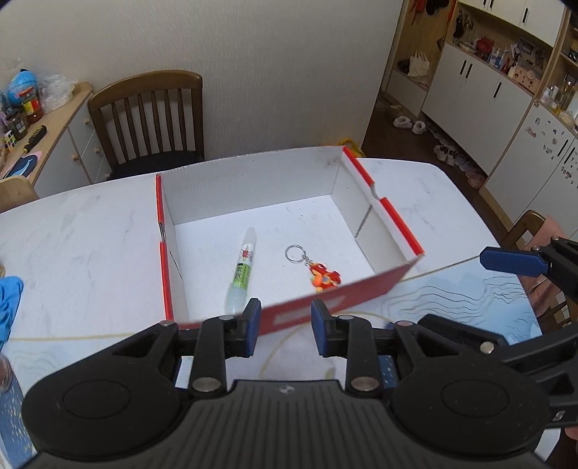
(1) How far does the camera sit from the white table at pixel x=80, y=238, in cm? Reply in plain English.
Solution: The range from the camera to the white table at pixel x=80, y=238 is 36.7 cm.
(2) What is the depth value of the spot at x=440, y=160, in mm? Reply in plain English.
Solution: The estimated depth of the spot at x=440, y=160 from the camera is 2036 mm.
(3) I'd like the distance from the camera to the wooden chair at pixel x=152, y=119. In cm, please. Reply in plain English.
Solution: The z-distance from the camera to the wooden chair at pixel x=152, y=119 is 91.5 cm.
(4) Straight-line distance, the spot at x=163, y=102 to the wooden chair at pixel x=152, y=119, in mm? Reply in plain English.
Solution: The straight-line distance between the spot at x=163, y=102 and the wooden chair at pixel x=152, y=119 is 86 mm.
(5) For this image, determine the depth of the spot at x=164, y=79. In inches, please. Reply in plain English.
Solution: The z-distance from the camera to the spot at x=164, y=79 is 30.7 in.
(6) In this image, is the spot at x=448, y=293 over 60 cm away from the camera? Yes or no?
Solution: No.
